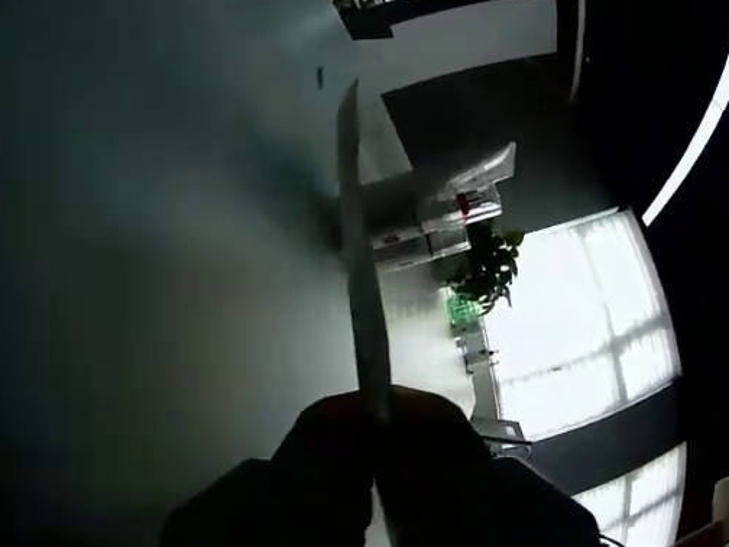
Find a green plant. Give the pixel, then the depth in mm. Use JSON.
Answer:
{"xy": [489, 264], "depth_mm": 1035}

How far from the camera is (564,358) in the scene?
203.3 centimetres

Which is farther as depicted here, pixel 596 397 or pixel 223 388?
pixel 596 397

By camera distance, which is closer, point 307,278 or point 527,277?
point 307,278

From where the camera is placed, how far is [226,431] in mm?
114

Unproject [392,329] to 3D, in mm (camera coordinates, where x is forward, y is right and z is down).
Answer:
(393, 36, 73)

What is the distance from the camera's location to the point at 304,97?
0.292 metres

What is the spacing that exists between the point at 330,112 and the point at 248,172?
24.8 cm

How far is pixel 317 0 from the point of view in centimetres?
45.9

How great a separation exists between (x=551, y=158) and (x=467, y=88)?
127.6cm

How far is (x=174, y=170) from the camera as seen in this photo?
120 millimetres

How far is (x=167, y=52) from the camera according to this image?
0.360ft

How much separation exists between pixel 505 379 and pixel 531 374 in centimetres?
22.3

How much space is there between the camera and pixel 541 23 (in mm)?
1774

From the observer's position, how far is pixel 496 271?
1043 mm

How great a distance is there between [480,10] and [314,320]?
114.96 inches

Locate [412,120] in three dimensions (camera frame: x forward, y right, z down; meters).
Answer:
(2.998, 0.519, -1.655)

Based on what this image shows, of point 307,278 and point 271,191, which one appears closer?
point 271,191
